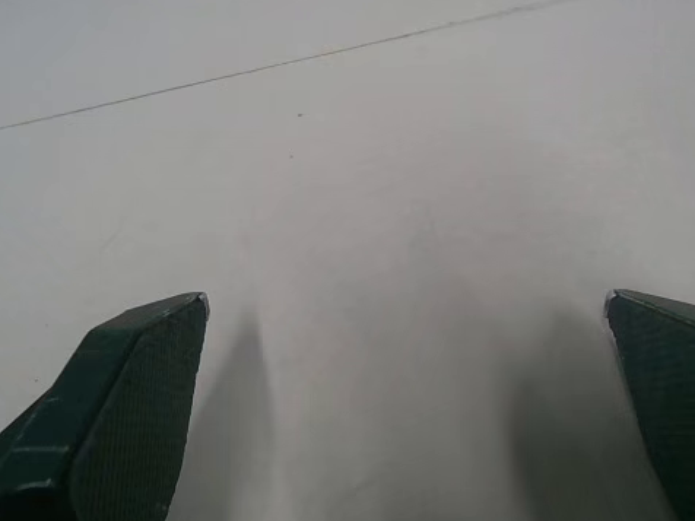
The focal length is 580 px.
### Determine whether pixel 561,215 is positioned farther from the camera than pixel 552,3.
no

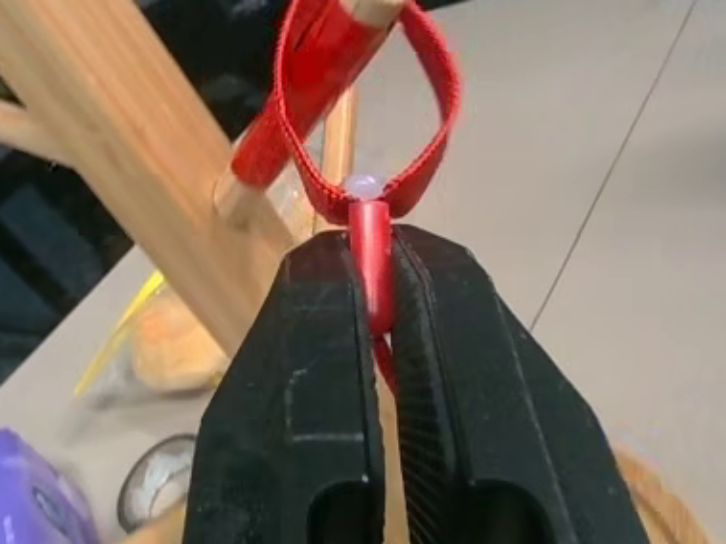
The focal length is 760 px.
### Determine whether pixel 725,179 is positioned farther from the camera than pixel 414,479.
yes

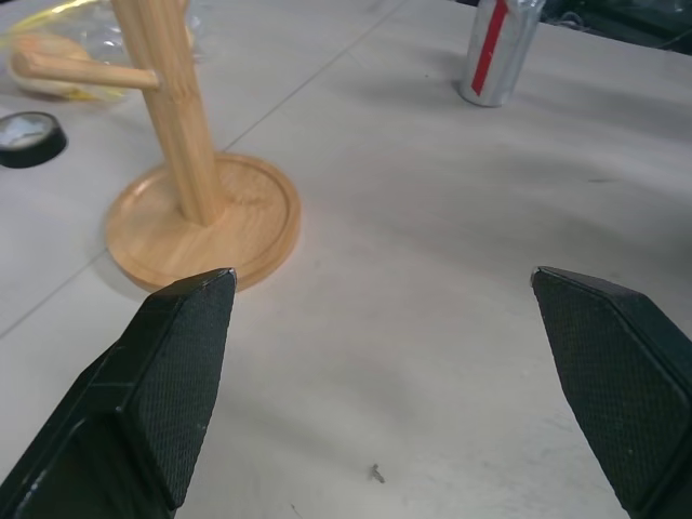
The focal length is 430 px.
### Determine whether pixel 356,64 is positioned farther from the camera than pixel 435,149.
yes

